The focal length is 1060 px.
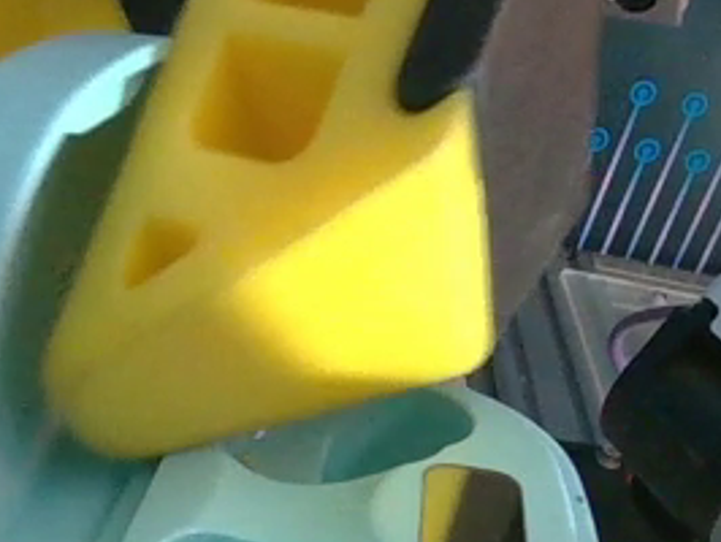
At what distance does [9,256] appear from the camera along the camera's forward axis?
6.2cm

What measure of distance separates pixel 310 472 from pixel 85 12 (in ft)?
0.209

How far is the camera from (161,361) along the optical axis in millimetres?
69

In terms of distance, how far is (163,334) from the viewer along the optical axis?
6.8cm

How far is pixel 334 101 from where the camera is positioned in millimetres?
73

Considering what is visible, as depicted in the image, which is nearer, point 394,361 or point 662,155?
point 394,361

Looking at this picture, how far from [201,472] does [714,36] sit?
652 mm

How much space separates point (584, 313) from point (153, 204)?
635 millimetres

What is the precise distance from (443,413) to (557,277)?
0.634 m

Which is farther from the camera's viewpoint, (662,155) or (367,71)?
(662,155)

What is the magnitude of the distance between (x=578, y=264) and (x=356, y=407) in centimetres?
66.6

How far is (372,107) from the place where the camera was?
0.072 m

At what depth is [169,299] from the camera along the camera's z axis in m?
0.067

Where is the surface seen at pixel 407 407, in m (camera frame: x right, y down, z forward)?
(0.004, 0.012, 0.091)

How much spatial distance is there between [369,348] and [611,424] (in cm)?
36.5

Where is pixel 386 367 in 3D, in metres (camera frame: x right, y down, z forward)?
(0.002, 0.008, 0.083)

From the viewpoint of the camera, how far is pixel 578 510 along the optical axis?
83 millimetres

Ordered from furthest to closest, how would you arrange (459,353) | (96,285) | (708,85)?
(708,85) > (459,353) > (96,285)

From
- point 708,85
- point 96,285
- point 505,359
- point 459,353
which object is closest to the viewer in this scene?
point 96,285

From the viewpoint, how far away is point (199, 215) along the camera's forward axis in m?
0.070

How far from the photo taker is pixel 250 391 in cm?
7.6

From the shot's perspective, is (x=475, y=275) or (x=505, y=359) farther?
(x=505, y=359)

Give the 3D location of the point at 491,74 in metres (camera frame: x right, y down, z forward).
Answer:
(0.009, -0.014, 0.074)
